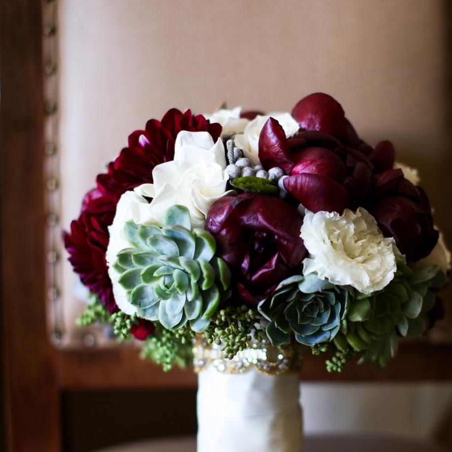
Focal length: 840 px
teleop here, will the green succulent seen at (172, 272) fit between the pads at 1 inch open? (Y/N)
=> N
What's the distance from my viewpoint to the green succulent seen at (172, 272), in inches? Number only.
=> 20
How long is the white gardenia seen at (167, 192) from one end to the other, in inches? Number only.
=> 4
